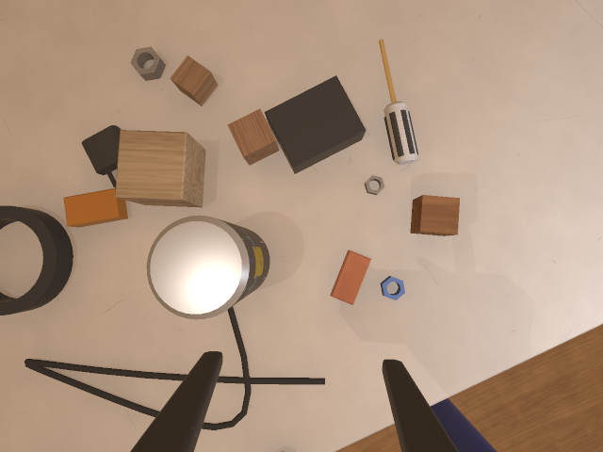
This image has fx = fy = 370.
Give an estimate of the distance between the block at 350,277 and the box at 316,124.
approximately 14.1 cm
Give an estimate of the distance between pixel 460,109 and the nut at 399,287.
approximately 18.2 cm
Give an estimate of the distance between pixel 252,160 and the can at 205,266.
approximately 14.7 cm
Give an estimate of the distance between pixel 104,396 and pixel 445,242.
approximately 35.0 cm
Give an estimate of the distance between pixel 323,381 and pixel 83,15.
approximately 43.2 cm
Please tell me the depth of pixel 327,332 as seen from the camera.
approximately 34.3 cm
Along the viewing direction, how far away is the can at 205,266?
approximately 22.8 cm
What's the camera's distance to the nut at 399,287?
approximately 33.6 cm
